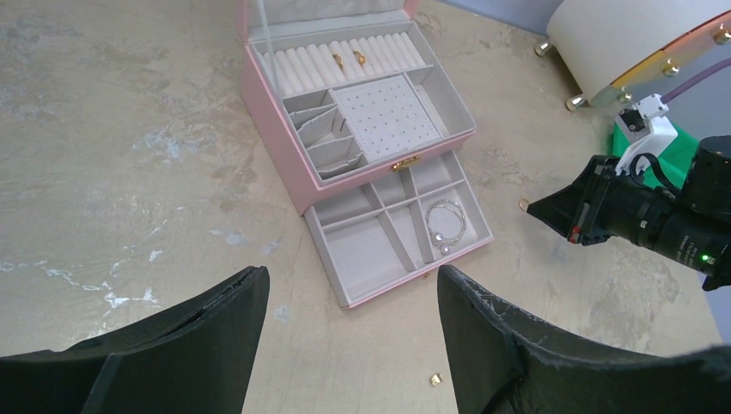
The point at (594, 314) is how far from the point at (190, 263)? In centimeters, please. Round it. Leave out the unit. 55
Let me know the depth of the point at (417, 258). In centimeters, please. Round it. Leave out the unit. 45
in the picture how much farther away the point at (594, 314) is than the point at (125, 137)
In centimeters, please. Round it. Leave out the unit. 17
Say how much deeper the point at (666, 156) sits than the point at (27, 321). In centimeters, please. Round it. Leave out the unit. 42
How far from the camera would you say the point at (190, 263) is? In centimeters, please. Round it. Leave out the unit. 36
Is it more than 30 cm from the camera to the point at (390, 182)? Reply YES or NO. YES
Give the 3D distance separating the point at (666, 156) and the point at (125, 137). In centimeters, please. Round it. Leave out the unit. 90
